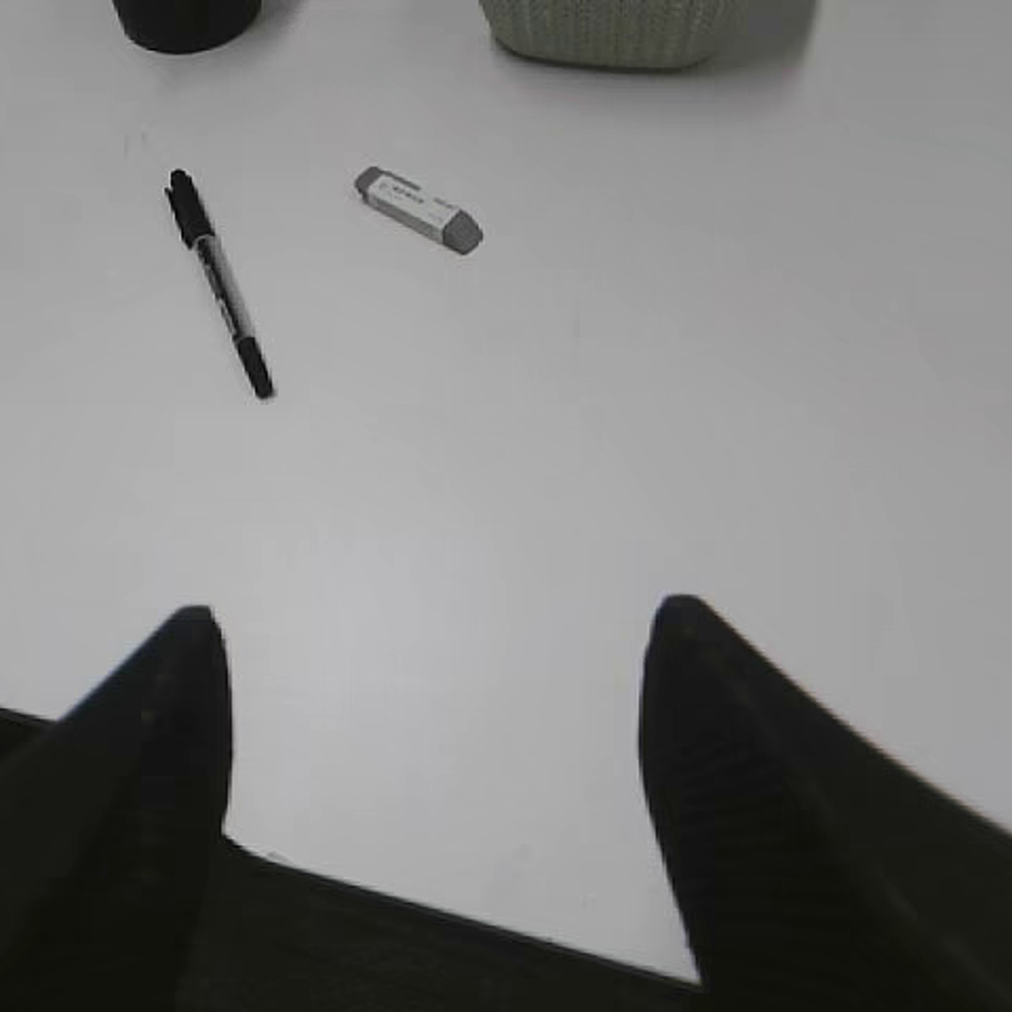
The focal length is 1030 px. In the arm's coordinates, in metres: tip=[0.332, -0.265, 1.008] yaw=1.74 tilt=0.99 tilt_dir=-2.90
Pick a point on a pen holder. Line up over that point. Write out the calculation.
Pen holder: pixel (593, 32)
Going straight down, the gripper lands at: (516, 950)
Gap right in the picture: about 0.060 m
Gap up in the picture: about 0.392 m
Picture right, in the arm's axes = (cos(yaw), sin(yaw)) = (cos(1.74), sin(1.74)) = (-0.168, 0.986)
Picture up, in the arm's axes = (-sin(yaw), cos(yaw)) = (-0.986, -0.168)
Move = gap right * picture right + gap up * picture up = 0.060 * (-0.168, 0.986) + 0.392 * (-0.986, -0.168) = (-0.397, -0.007) m
Goal = tip + move = (0.332, -0.265) + (-0.397, -0.007) = (-0.065, -0.272) m
Distance to move = sqrt((-0.397)^2 + (-0.007)^2) = 0.397 m
Already lined up (within 0.02 m)? 0.397 >= 0.02, so no
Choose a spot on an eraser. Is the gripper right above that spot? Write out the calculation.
Eraser: pixel (386, 190)
Going straight down, the gripper lands at: (516, 950)
Gap right in the picture: about -0.040 m
Gap up in the picture: about 0.313 m
Picture right, in the arm's axes = (cos(yaw), sin(yaw)) = (cos(1.74), sin(1.74)) = (-0.168, 0.986)
Picture up, in the arm's axes = (-sin(yaw), cos(yaw)) = (-0.986, -0.168)
Move = gap right * picture right + gap up * picture up = -0.040 * (-0.168, 0.986) + 0.313 * (-0.986, -0.168) = (-0.302, -0.092) m
Goal = tip + move = (0.332, -0.265) + (-0.302, -0.092) = (0.030, -0.357) m
Distance to move = sqrt((-0.302)^2 + (-0.092)^2) = 0.316 m
Lined up (within 0.02 m)? 0.316 >= 0.02, so no
